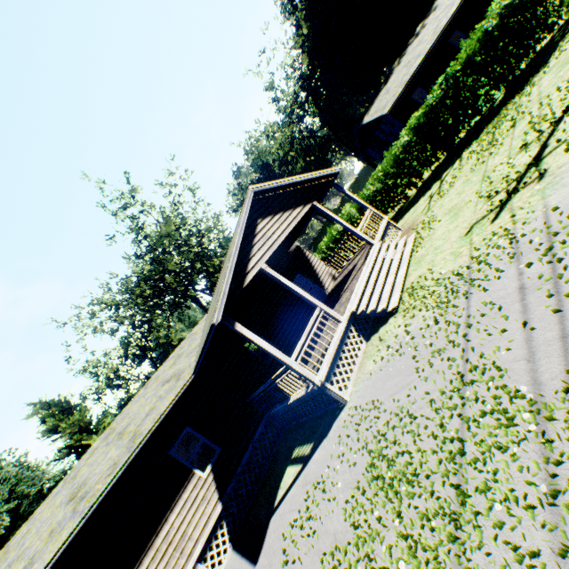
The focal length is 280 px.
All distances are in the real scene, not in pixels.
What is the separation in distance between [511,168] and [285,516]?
1129 centimetres

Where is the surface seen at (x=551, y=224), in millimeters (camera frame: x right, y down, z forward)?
(4893, -1099, 5211)

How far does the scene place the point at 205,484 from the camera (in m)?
10.1

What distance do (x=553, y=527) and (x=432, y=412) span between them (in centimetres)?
234

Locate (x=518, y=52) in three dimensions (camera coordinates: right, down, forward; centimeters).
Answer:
(1034, -1026, 1255)

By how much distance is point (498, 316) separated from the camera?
16.5 ft

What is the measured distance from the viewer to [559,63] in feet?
30.8

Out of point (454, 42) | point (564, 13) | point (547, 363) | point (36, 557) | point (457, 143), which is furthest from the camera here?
point (454, 42)

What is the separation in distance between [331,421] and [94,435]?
35.6 meters

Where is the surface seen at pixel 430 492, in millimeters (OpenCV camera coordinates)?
(2082, 2968, 4051)

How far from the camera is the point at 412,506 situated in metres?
4.26

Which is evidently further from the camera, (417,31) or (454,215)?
(417,31)

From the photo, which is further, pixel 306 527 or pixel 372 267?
pixel 372 267

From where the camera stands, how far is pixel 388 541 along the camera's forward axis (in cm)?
425

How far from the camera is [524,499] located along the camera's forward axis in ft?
9.99

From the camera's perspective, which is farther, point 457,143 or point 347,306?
point 457,143

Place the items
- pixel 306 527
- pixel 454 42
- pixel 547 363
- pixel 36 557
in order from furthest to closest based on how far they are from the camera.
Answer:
pixel 454 42 > pixel 36 557 > pixel 306 527 > pixel 547 363

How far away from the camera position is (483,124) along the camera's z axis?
13.1 metres

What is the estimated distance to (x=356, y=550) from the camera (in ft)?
15.4

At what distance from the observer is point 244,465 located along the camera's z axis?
1088 cm

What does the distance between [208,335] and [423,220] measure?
1010 centimetres

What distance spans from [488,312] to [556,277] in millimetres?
1204

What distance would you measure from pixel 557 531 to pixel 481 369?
2200 mm
